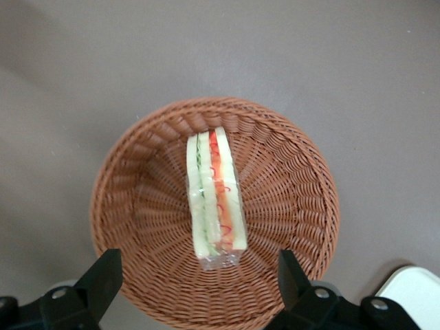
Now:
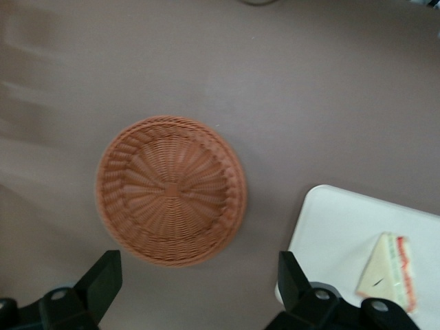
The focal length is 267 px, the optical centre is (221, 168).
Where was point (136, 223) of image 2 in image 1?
[140, 244]
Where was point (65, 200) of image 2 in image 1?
[35, 175]
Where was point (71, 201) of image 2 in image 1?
[44, 180]
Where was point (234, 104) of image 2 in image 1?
[344, 119]
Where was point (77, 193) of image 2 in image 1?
[58, 171]
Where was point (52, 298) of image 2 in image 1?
on the gripper
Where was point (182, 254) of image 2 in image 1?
[200, 314]
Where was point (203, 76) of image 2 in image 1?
[316, 62]
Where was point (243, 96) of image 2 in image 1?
[360, 112]
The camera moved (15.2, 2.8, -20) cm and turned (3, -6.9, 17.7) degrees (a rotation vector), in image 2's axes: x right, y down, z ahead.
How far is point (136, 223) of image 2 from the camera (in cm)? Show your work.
Match in image 1: (140, 244)
Lens distortion: small
Corrected for the turn = (140, 244) rotated by (-3, 6.9, -17.7) degrees = (201, 273)
Parallax in x = 201 - 136 = 65 px
Pixels from centre = 201 - 221 = -20 px
Depth = (focal length × move right - pixels from centre × move ahead) / parallax = (267 × 15.2 - (-20) × (-20)) / 65 = (4058.4 - 400) / 65 = 3658.4 / 65 = 56.3 cm
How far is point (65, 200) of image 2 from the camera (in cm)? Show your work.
Match in image 1: (35, 175)
Lens distortion: small
Corrected for the turn = (35, 175) rotated by (-3, 6.9, -17.7) degrees = (90, 236)
Parallax in y = 236 - 200 = 36 px
Pixels from centre = 236 - 168 = 68 px
Depth = (focal length × move down - pixels from centre × move ahead) / parallax = (267 × 2.8 - 68 × (-20)) / 36 = (747.6 - (-1360)) / 36 = 2107.6 / 36 = 58.5 cm
